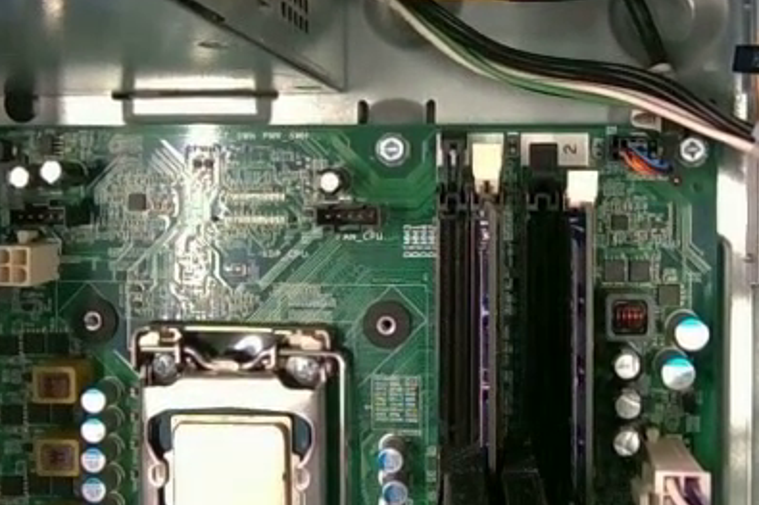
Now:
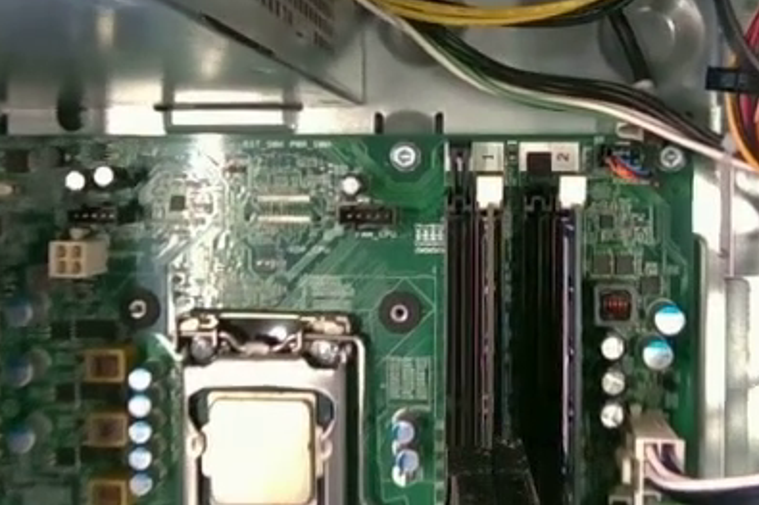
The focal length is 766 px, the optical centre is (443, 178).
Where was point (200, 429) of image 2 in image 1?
[162, 456]
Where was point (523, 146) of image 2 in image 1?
[525, 138]
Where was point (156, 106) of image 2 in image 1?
[115, 94]
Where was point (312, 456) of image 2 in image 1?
[287, 486]
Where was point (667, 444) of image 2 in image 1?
[691, 478]
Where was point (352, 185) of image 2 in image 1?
[331, 181]
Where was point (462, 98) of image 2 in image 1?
[457, 85]
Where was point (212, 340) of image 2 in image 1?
[175, 356]
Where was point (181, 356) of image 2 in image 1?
[141, 374]
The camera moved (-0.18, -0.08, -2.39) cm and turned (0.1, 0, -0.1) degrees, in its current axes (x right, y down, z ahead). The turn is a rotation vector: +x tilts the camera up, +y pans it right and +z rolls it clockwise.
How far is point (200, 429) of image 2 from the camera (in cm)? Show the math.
Match in image 1: (162, 456)
Lens distortion: small
Without the rotation = (162, 456) rotated by (-0.1, 0, 0.1) degrees = (161, 457)
Shift in x = 161 - 200 = -39 px
Pixels from centre = 161 - 443 = -282 px
Depth = (focal length × move right - pixels from centre × move ahead) / shift = (766 × (-0.18) - (-282) × (-2.39)) / (-39) = (-137.88 - 673.98) / (-39) = -811.86 / (-39) = 20.8 cm
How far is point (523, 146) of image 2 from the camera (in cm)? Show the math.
Match in image 1: (525, 138)
Lens distortion: small
Without the rotation = (525, 138) rotated by (-0.1, 0, 0.1) degrees = (525, 139)
Shift in y = 139 - 146 = -7 px, too small to triangulate
Depth ≈ 20.6 cm
